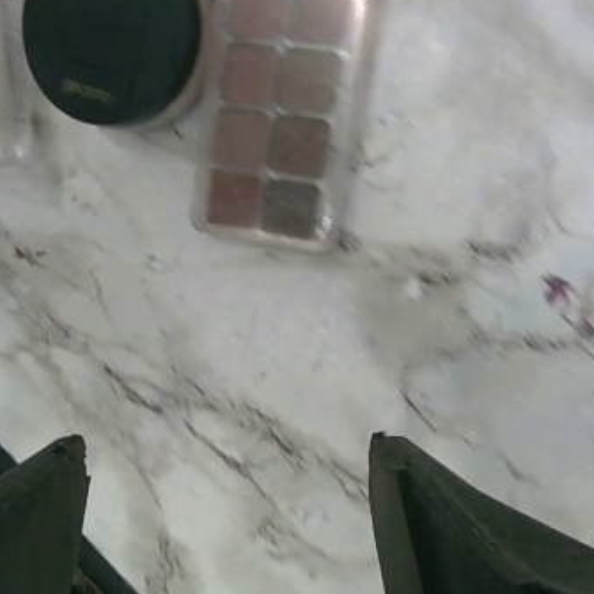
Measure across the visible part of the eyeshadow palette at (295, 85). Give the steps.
Real size ~ 5.3 cm
Opposite edges: (212, 78), (363, 92)
Size in pixels = sqrt((363 - 212)**2 + (92 - 78)**2) = 152 px
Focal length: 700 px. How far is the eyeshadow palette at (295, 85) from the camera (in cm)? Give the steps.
Distance from the camera = focal length * real size / size in pixels = 700 * 5.3 / 152 = 24.4 cm
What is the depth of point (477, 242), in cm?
22.9
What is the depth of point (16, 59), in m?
0.247
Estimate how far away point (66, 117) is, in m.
0.265
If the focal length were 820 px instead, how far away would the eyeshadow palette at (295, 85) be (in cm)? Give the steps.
Distance from the camera = focal length * real size / size in pixels = 820 * 5.3 / 152 = 28.6 cm
